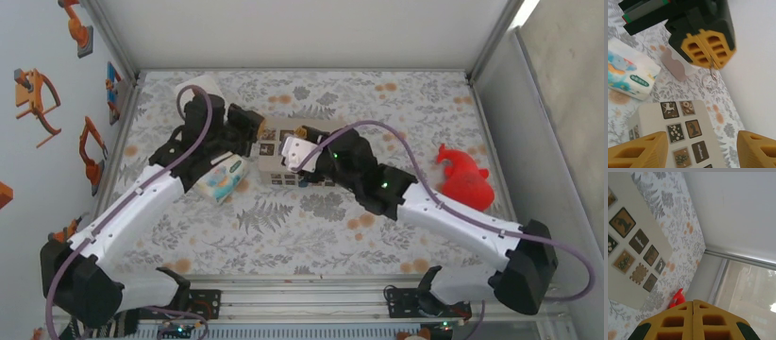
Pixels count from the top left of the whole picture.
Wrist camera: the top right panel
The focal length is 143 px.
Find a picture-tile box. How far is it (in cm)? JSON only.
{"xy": [680, 134], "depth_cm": 30.0}
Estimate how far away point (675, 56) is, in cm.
43.6
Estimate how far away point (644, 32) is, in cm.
49.6
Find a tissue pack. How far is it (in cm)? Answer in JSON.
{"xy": [618, 74], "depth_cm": 31.1}
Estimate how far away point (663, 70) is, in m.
0.467
